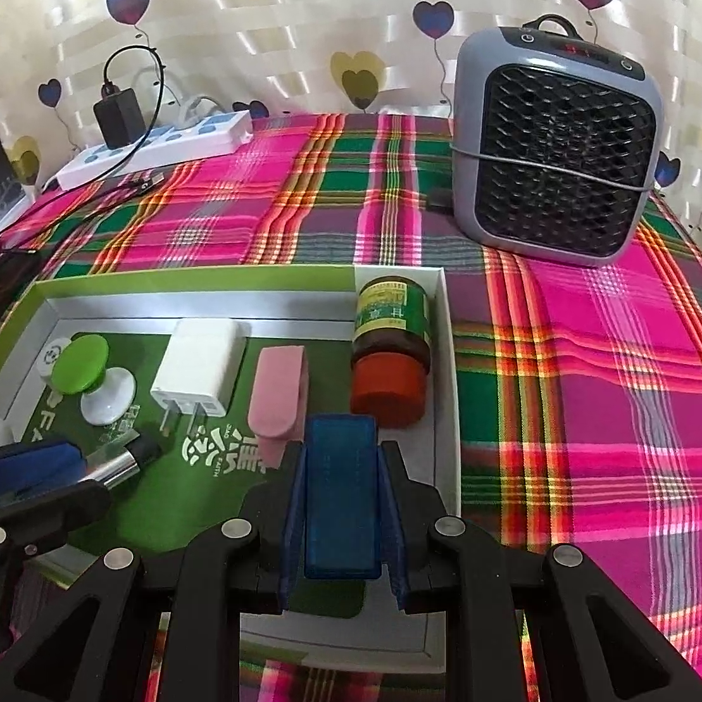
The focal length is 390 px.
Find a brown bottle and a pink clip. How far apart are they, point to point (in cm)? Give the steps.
Brown bottle: pixel (391, 347), depth ≈ 13.8 cm
Pink clip: pixel (276, 402), depth ≈ 13.5 cm
Difference across the image ≈ 4.5 cm
Depth difference = 13.8 − 13.5 = 0.3 cm
Total distance = √(difference across the image² + depth difference²) = √(4.5² + 0.3²) = 4.5 cm
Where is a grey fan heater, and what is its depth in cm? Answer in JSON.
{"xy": [556, 145], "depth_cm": 14.7}
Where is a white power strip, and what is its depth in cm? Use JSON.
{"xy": [156, 145], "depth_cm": 33.6}
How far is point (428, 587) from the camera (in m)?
0.065
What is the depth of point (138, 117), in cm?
35.1
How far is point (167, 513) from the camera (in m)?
0.135
